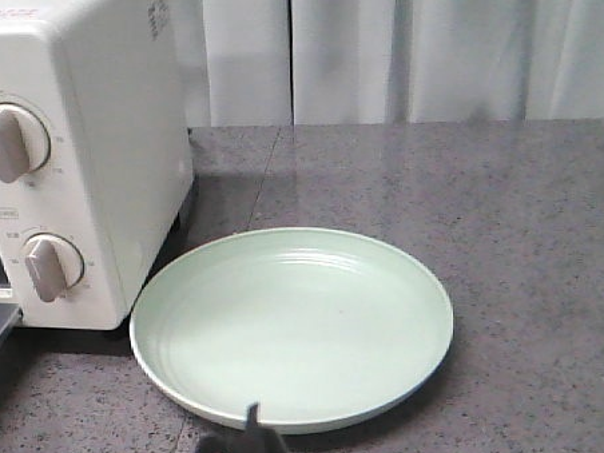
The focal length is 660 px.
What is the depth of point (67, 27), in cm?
31.4
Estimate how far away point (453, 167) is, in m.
0.600
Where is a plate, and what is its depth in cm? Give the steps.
Position in the image: (320, 325)
Endpoints: (130, 331), (452, 331)
Apparent span = 452 − 130 = 322 px
Actual span ≈ 18.8 cm
Depth = focal length × actual span / apparent span = 660 × 18.8 / 322 = 38.5 cm
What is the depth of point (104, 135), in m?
0.361
